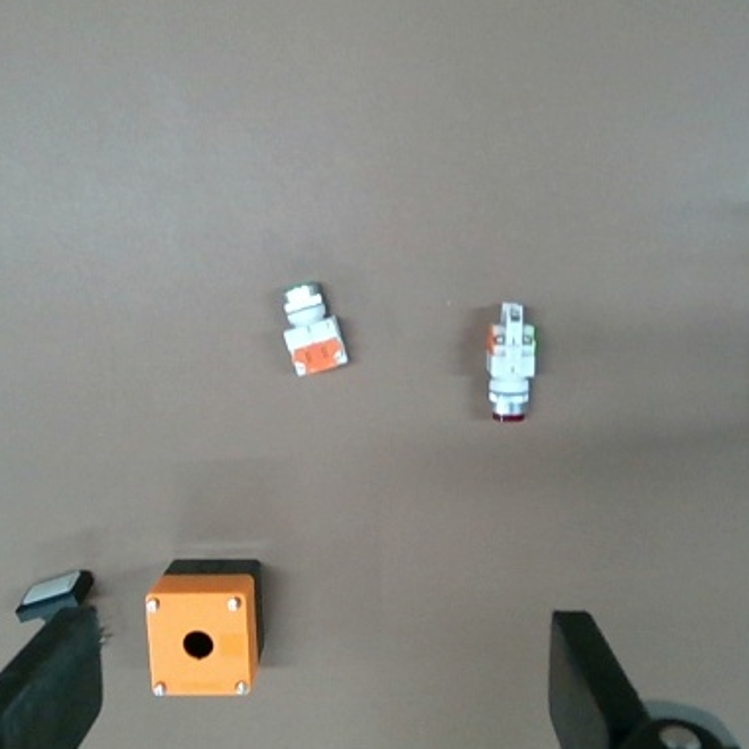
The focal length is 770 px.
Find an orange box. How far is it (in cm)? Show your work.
Location: (205, 602)
Edges: (204, 560), (204, 694)
Size in pixels = 694 − 560 = 134 px
Actual size ≈ 9.5 cm
Distance = focal length × actual size / size in pixels = 770 × 9.5 / 134 = 54.6 cm
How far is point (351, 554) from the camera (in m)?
0.592
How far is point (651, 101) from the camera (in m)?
0.539
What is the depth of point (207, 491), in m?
0.587
